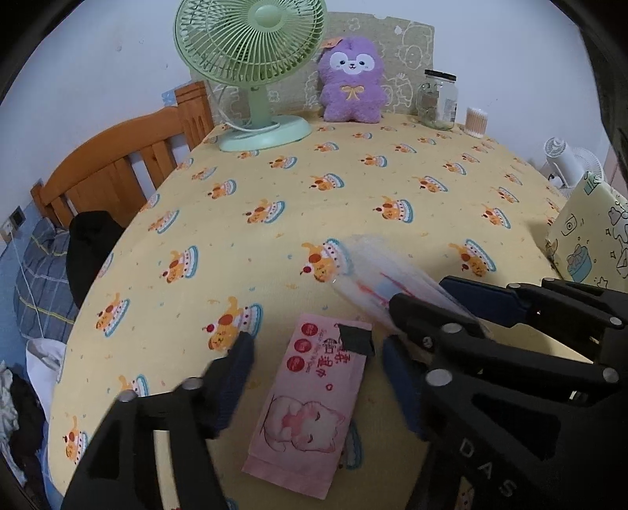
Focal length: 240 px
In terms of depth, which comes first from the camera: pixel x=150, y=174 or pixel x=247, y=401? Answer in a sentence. I'd say pixel x=247, y=401.
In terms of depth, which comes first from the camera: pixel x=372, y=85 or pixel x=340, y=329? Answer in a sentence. I'd say pixel x=340, y=329.
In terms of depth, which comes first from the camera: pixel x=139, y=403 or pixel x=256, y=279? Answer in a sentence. I'd say pixel x=139, y=403.
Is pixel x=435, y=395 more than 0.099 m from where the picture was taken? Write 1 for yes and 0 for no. 0
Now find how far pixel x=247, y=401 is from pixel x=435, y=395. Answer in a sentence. It comes to 0.09 m.
